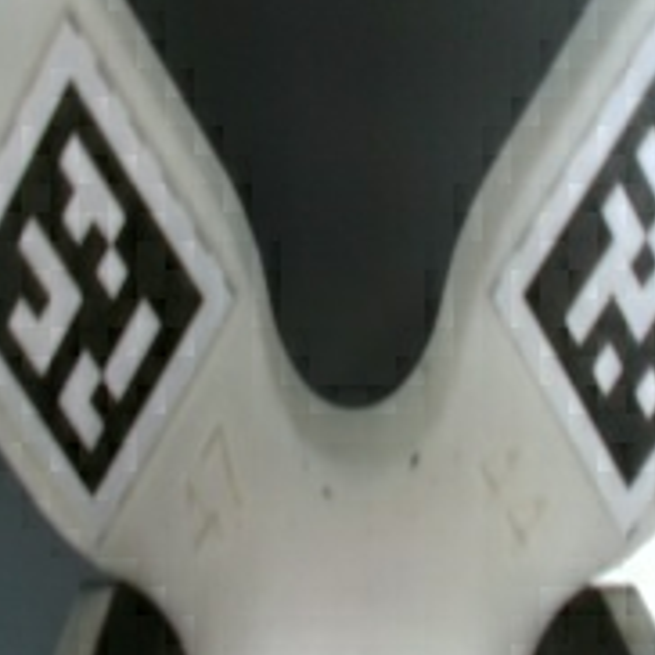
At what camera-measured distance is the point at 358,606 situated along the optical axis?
0.248ft

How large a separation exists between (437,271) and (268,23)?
6.2 centimetres

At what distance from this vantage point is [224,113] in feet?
0.511

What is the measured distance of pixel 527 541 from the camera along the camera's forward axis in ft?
0.239

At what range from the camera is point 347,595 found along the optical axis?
0.075 m

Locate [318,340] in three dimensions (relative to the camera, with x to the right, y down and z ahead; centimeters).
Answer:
(-0.3, 0.2, 16.6)

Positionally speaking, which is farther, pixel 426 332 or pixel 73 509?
pixel 426 332

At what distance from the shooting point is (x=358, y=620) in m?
0.076

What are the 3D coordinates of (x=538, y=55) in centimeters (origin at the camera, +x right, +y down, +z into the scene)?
(5.8, -4.2, 16.0)

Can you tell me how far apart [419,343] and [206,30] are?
78 millimetres

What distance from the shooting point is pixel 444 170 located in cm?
16.2

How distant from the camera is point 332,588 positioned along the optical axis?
7.5 centimetres

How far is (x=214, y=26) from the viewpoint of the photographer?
6.01 inches

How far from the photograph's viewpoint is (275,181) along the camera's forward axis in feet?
0.522

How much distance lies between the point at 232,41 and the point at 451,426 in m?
0.106

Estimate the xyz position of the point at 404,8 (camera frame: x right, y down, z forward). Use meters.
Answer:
(0.021, -0.049, 0.155)

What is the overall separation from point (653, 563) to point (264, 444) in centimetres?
15.4

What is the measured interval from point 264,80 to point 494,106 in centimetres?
6.5

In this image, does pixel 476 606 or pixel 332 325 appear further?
pixel 332 325
